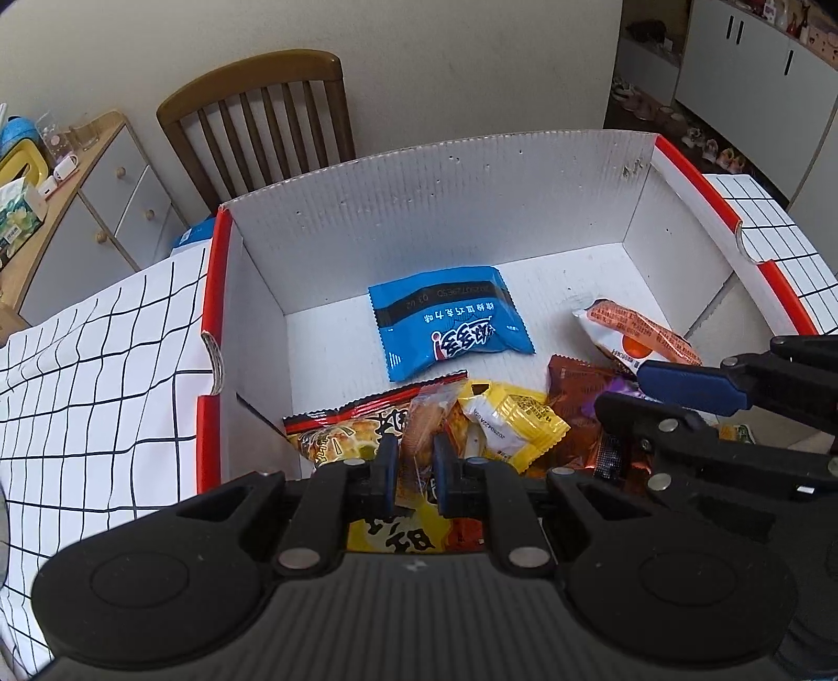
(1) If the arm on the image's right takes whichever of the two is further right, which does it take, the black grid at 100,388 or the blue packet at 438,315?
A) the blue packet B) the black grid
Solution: A)
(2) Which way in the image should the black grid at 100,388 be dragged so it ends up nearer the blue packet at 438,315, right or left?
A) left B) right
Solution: B)
